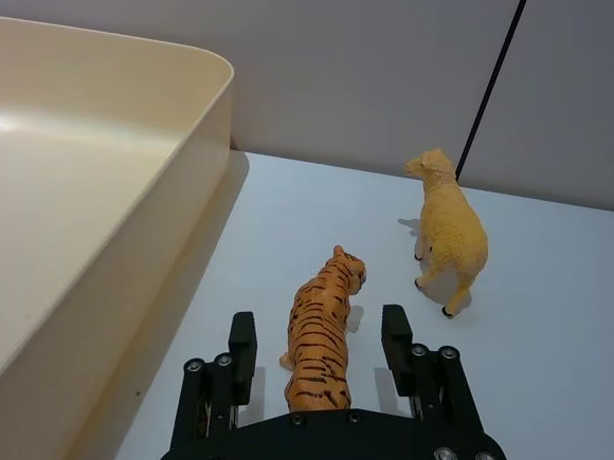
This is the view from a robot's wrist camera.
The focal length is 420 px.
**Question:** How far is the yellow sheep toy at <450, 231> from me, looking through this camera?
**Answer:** 0.236 m.

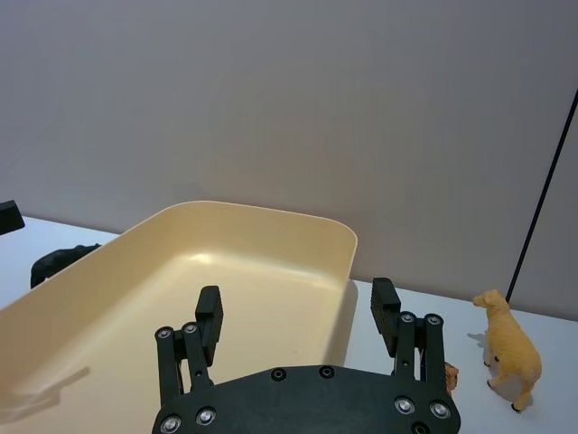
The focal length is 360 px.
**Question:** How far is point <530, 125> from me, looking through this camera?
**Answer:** 0.357 m.

